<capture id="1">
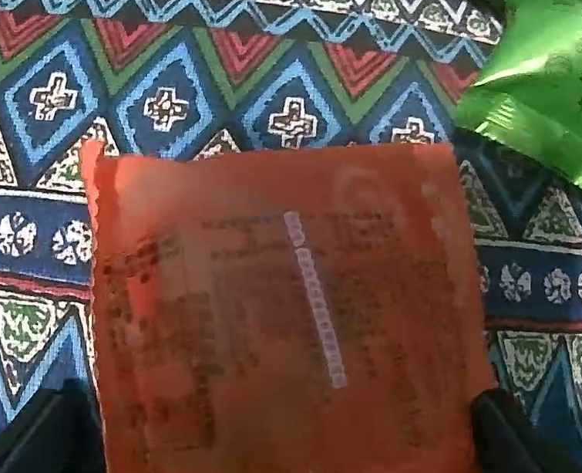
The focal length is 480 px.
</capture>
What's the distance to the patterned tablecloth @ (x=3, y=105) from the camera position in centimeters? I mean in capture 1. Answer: About 11.3 cm.
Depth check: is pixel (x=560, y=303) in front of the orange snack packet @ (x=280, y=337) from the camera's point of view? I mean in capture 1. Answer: No.
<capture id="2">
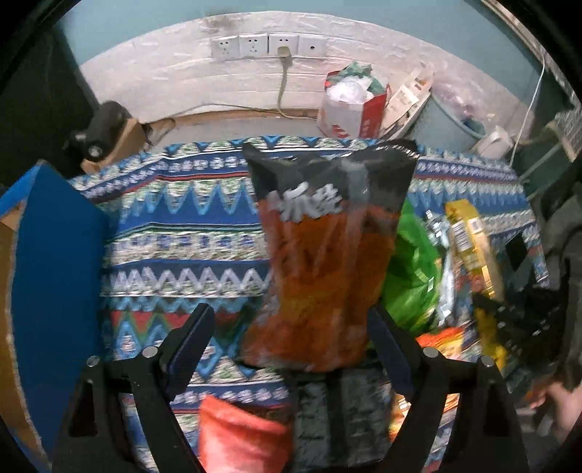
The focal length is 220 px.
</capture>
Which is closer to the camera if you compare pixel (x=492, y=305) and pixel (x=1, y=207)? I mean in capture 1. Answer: Pretty sure it's pixel (x=1, y=207).
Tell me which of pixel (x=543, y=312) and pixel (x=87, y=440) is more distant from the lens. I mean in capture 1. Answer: I think pixel (x=543, y=312).
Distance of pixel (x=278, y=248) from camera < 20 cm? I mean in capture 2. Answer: Yes.
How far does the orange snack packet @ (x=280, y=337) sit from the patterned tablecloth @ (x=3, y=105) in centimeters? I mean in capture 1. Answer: My estimate is 10.0 cm.
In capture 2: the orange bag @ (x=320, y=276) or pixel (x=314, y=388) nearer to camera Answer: It's the orange bag @ (x=320, y=276).
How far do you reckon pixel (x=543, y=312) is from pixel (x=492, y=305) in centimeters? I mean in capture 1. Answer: Straight line: 1.9 cm.
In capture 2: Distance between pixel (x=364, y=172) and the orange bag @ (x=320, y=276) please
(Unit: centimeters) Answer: Roughly 5.3 cm.
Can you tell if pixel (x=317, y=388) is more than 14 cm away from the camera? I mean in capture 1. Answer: No.
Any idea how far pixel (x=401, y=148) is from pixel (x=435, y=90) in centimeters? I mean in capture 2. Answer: The distance is about 64.5 cm.
